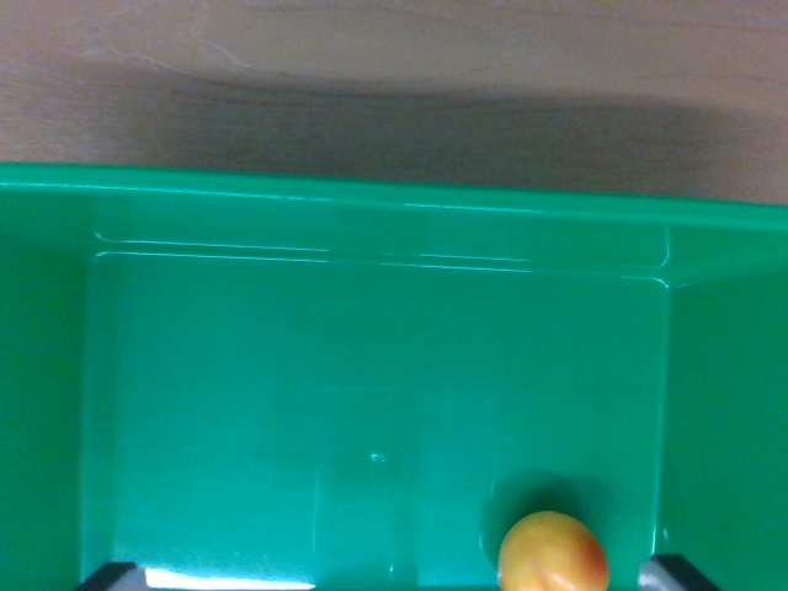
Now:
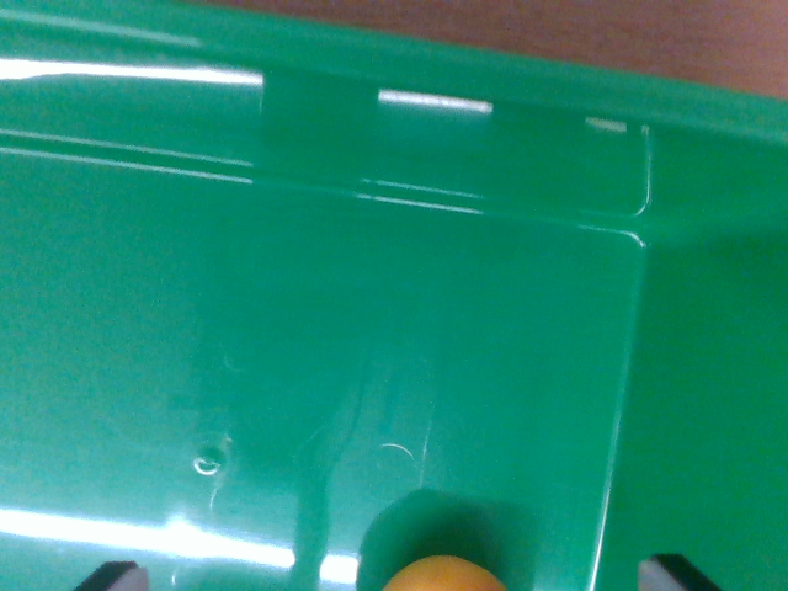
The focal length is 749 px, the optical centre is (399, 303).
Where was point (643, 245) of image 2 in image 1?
[668, 287]
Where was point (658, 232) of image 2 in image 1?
[679, 277]
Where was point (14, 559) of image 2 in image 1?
[259, 524]
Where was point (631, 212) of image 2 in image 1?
[655, 264]
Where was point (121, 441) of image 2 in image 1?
[324, 440]
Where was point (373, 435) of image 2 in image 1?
[490, 428]
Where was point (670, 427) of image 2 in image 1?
[697, 409]
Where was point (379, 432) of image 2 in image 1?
[494, 426]
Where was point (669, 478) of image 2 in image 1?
[699, 443]
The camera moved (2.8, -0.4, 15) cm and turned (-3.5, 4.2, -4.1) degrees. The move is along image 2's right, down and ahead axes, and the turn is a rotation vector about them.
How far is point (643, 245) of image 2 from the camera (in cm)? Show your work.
Match in image 1: (668, 287)
Lens distortion: small
Without the rotation = (668, 287) rotated by (3.5, -4.2, 4.1) degrees = (610, 259)
Shift in x = 610 - 643 = -33 px
Pixels from centre = 610 - 399 = 211 px
Depth = (focal length * move right - pixels from centre * move ahead) / shift = (749 * 2.8 - 211 * 15) / (-33) = (2097.2 - 3165) / (-33) = -1067.8 / (-33) = 32.4 cm
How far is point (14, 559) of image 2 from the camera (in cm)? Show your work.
Match in image 1: (259, 524)
Lens distortion: small
Without the rotation = (259, 524) rotated by (3.5, -4.2, 4.1) degrees = (190, 466)
Shift in x = 190 - 14 = 176 px
Pixels from centre = 190 - 399 = -209 px
Depth = (focal length * move right - pixels from centre * move ahead) / shift = (749 * 2.8 - (-209) * 15) / 176 = (2097.2 - (-3135)) / 176 = 5232.2 / 176 = 29.7 cm
